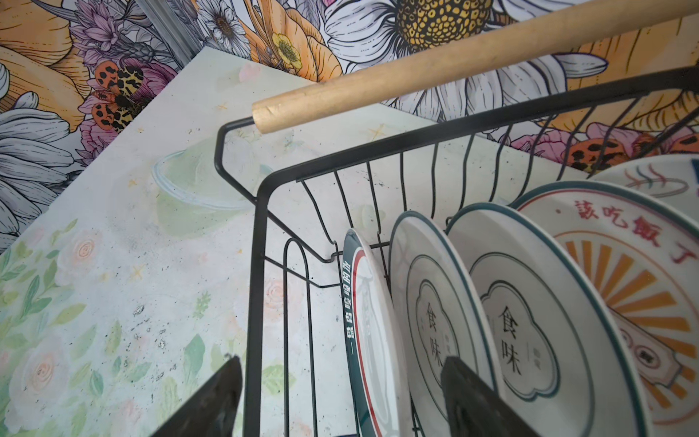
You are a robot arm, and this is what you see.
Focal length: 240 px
**Splitting the photo down the middle, which half would be safe to throw away if the wooden handle is needed, right or left?**
Left.

**If this photo were printed on thin paper and viewed from the front, which side would the wooden handle be on, right or left?**
Right.

